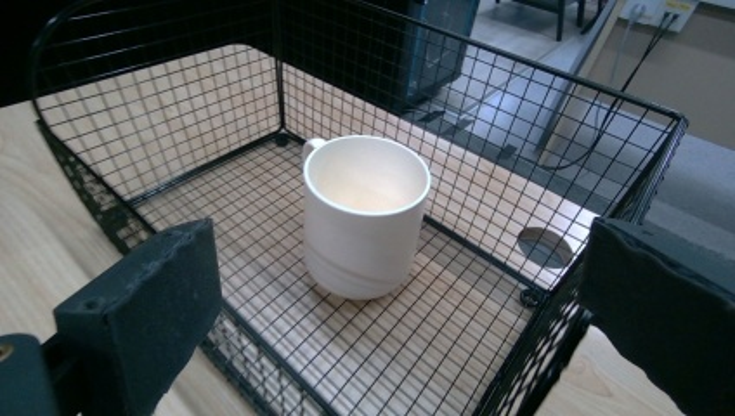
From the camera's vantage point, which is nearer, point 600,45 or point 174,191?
point 174,191

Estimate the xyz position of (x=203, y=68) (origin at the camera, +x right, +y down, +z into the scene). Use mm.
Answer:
(-239, -204, 549)

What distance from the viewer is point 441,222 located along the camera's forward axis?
347 mm

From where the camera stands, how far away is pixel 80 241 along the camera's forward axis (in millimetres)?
300

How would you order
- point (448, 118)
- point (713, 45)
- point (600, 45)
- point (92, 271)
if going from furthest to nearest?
point (448, 118) → point (600, 45) → point (713, 45) → point (92, 271)

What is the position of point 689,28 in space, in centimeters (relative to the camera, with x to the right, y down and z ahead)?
(95.8, -53.2, 111.5)

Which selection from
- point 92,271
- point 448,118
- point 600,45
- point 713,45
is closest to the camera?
point 92,271

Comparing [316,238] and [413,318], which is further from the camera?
[413,318]

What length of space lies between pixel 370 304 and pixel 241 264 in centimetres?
10.6

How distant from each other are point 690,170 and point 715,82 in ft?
1.989

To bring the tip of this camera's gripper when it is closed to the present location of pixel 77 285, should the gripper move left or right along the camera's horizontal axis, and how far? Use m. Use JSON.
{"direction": "left", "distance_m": 0.220}

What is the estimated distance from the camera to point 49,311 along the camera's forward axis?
257 mm

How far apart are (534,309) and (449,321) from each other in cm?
7.0

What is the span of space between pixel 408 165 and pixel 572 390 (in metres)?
0.186

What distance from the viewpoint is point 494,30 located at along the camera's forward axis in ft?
10.009

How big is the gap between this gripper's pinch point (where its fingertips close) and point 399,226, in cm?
11.1

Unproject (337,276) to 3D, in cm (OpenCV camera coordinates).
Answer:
(-2.0, 4.6, 25.3)

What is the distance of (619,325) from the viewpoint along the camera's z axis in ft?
0.245

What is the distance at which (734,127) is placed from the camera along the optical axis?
1.171m

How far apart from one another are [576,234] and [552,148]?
1.398m

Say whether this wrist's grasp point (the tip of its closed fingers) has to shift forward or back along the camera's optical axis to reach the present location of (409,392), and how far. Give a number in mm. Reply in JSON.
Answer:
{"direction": "forward", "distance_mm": 125}

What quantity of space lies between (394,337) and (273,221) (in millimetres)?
148

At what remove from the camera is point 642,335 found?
70 millimetres

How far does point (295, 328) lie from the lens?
0.263 meters

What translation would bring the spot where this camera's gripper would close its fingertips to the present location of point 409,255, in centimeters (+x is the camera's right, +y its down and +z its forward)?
(2.1, 2.6, 14.5)

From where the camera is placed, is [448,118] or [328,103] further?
[448,118]

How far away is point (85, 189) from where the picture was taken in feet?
0.916
